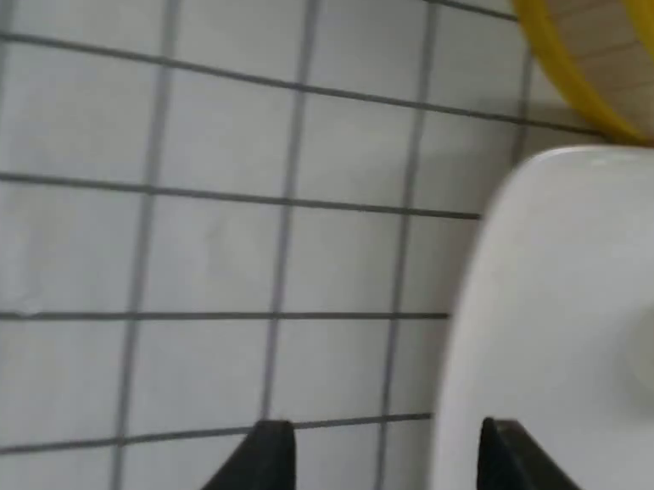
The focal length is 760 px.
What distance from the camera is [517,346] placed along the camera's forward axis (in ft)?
0.99

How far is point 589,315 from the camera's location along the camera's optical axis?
32.0cm

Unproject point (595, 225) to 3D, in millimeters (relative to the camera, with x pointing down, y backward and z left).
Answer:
(-8, -318, -112)

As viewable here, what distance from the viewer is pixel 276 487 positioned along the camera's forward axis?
0.315 ft

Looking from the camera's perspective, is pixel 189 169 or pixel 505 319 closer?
pixel 189 169

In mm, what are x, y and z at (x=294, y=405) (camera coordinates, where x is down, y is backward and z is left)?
(59, -278, 12)

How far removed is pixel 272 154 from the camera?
0.27 meters

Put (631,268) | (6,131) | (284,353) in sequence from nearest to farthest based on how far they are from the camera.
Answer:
(6,131)
(284,353)
(631,268)

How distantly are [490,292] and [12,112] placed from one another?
0.586 ft

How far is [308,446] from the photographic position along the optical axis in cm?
28.0

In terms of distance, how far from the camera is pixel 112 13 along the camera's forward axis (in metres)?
0.25

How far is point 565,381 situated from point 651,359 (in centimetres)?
5.2

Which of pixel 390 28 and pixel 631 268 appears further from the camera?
pixel 631 268

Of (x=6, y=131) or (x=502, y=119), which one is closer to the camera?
(x=6, y=131)

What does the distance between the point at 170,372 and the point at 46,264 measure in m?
0.05

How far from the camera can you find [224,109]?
0.866ft

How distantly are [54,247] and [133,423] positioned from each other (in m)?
0.06

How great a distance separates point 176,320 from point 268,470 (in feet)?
0.55

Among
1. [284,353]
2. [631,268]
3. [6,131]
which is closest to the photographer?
[6,131]

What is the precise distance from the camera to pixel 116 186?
25.0 cm

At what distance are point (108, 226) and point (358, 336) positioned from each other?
3.89 inches

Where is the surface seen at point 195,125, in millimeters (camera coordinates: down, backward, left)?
(-40, -260, 44)

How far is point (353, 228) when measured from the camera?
285 mm
